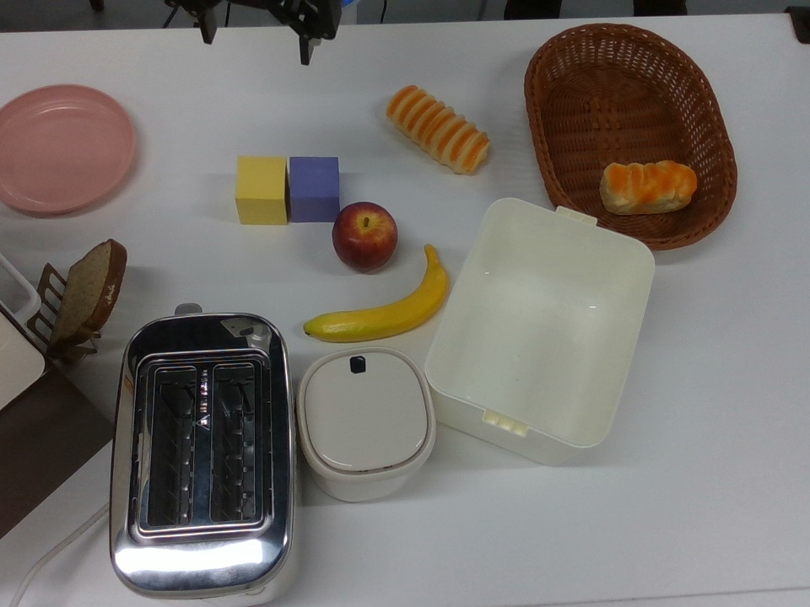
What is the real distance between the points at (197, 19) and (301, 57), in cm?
9.6
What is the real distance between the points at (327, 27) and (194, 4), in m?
0.118
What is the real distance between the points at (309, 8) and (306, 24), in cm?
1.6
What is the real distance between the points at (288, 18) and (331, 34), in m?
0.038
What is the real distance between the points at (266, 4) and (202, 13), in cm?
7.8
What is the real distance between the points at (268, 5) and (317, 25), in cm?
4.4
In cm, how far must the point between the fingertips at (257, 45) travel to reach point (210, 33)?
4.4
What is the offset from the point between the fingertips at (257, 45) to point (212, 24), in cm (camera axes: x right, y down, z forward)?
-4.1, -1.7, -0.7
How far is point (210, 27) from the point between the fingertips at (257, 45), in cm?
4.5
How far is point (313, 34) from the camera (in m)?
0.650
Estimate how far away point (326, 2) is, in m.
0.607
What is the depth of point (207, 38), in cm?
68.7
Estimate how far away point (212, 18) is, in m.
0.685
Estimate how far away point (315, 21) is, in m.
0.644
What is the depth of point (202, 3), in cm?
64.3
